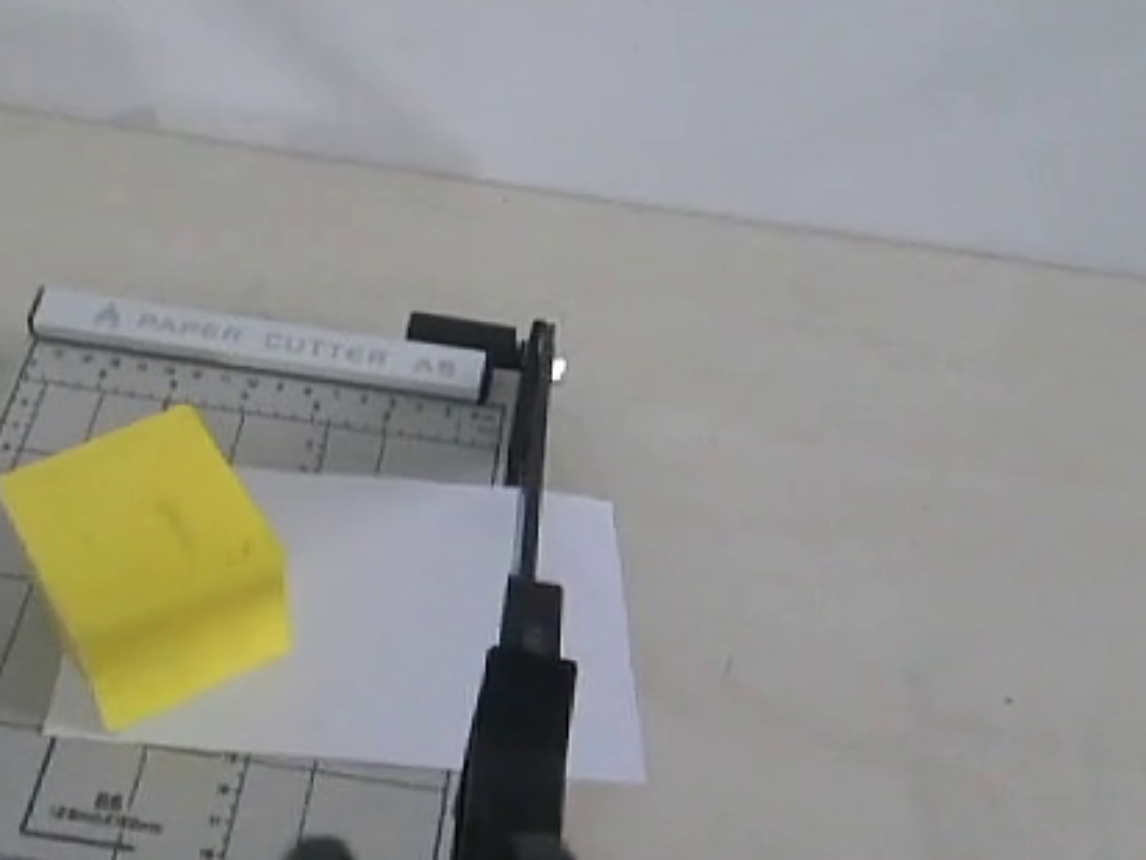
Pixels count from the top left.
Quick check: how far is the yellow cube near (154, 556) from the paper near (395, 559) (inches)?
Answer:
Just about 3.8in.
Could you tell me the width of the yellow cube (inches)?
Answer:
About 2.4in across.
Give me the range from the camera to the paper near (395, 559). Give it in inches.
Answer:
17.7in from the camera.
